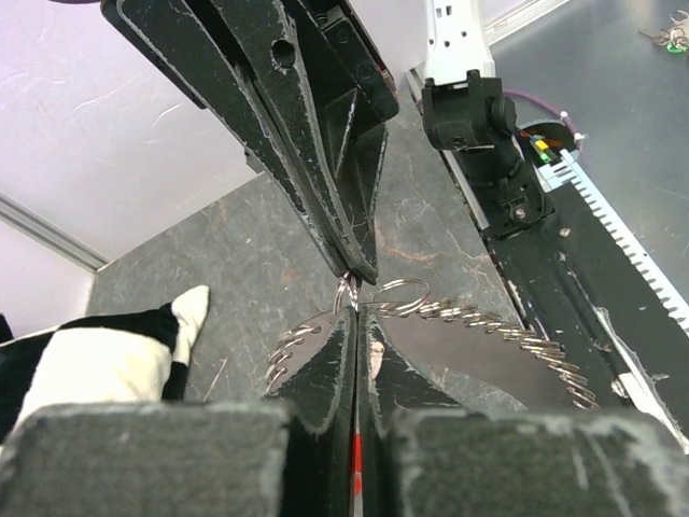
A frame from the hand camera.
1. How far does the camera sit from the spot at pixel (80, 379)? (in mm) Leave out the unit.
535
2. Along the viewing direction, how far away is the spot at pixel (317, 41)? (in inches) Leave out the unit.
7
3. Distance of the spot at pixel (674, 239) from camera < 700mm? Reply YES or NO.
YES
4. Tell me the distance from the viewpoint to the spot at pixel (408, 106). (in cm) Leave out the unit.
74
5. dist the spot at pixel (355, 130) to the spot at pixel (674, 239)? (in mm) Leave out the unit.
378
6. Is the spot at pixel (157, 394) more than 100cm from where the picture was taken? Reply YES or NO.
NO
